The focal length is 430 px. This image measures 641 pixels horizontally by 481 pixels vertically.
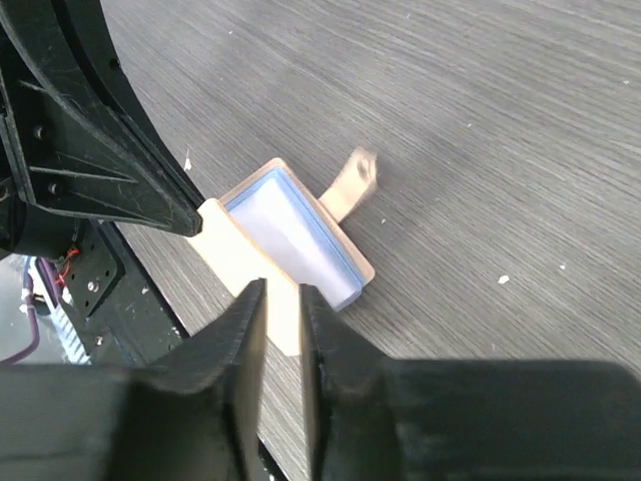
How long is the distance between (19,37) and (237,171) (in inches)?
8.35

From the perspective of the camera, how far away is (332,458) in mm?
64

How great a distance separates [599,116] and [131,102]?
0.240 metres

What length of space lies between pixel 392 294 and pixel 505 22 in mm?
182

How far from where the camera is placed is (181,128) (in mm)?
400

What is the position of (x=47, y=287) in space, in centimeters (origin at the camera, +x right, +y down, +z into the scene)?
(-30.5, 5.2, 45.9)

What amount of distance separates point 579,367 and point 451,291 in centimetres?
23.2

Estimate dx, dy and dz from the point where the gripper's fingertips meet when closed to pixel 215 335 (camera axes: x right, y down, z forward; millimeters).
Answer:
(-9, 3, -55)

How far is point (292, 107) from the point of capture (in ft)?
1.118

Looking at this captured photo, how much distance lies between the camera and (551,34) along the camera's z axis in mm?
260

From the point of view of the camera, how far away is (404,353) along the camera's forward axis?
267mm

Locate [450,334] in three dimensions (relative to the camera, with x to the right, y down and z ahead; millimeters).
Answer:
(75, 54, 257)

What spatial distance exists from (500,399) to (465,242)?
0.785ft

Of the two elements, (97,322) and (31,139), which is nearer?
(31,139)

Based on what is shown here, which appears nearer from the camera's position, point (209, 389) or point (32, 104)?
point (209, 389)

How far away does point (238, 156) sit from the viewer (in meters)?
0.358

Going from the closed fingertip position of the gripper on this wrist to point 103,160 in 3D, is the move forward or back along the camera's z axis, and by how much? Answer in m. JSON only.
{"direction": "forward", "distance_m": 0.042}

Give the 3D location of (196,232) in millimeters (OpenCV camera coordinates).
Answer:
(-60, -4, 206)

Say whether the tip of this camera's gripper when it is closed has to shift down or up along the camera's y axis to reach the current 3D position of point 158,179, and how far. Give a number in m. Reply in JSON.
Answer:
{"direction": "up", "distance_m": 0.045}

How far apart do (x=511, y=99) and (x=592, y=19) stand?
2.24 inches

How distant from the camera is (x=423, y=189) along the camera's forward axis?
0.280 meters

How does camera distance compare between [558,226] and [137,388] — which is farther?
[558,226]

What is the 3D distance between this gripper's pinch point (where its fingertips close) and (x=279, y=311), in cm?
6.0

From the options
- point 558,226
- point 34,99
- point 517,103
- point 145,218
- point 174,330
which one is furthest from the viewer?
point 174,330

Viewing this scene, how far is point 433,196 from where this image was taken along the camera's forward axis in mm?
276

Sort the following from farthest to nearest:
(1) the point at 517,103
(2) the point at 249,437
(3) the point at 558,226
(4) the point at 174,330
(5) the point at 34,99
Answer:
(4) the point at 174,330, (1) the point at 517,103, (3) the point at 558,226, (5) the point at 34,99, (2) the point at 249,437

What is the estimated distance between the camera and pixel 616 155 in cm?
23.5
